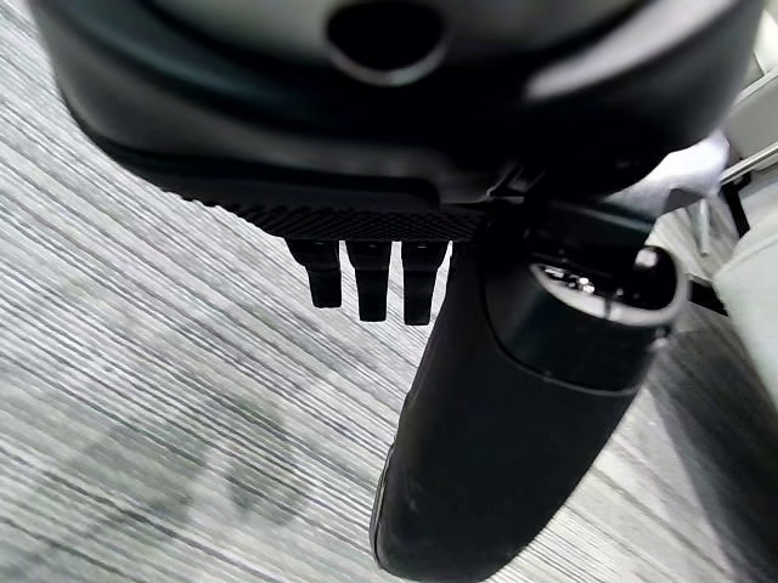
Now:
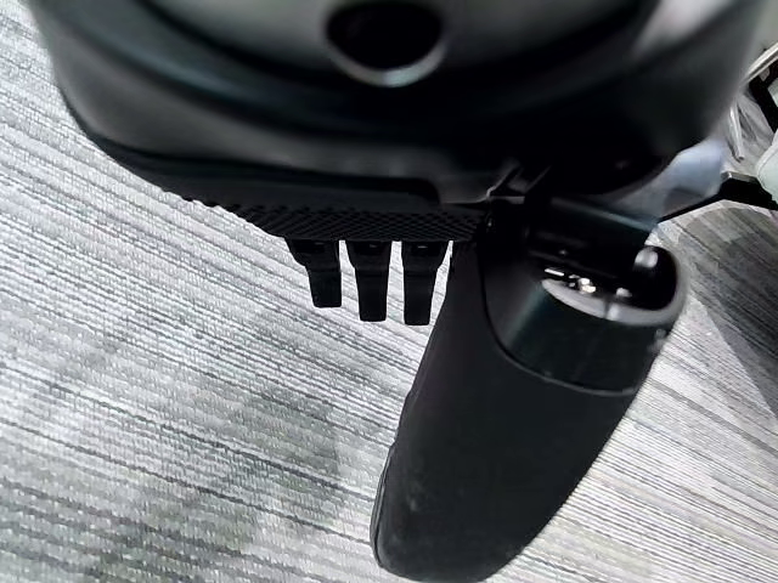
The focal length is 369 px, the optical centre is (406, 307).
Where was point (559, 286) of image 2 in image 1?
on the gripper
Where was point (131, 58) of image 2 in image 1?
on the gripper
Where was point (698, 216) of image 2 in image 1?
hidden
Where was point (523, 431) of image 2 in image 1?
on the gripper
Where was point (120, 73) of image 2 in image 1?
on the gripper
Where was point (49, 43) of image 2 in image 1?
on the gripper
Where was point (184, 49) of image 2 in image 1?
on the gripper
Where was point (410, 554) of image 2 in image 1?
on the gripper
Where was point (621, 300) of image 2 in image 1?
on the gripper
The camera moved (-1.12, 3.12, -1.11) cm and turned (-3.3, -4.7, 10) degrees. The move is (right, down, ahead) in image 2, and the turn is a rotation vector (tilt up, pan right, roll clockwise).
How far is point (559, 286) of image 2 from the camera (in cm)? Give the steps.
Same point in image 1: it moves with the camera, so can't triangulate
Depth ≈ 5.2 cm
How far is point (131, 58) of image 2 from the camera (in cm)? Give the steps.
Same point in image 1: it moves with the camera, so can't triangulate
Depth ≈ 4.3 cm
